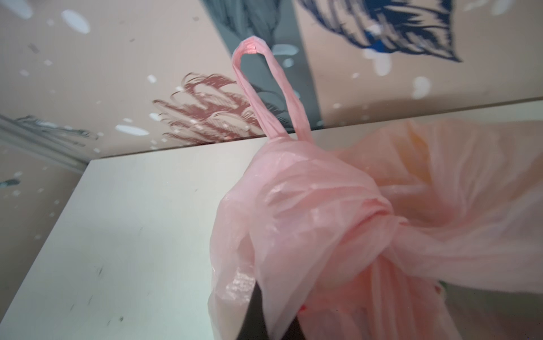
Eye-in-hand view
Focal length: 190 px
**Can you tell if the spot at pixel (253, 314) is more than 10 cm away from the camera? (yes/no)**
No

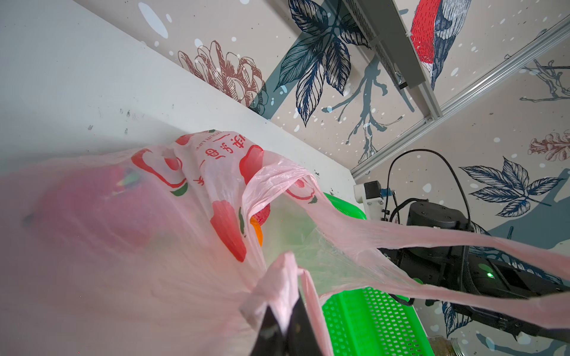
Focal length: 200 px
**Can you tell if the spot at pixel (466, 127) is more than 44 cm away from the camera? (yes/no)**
Yes

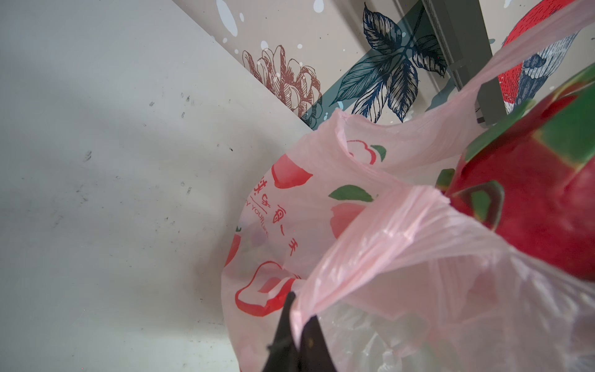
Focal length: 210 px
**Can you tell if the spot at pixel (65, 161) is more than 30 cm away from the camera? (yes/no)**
No

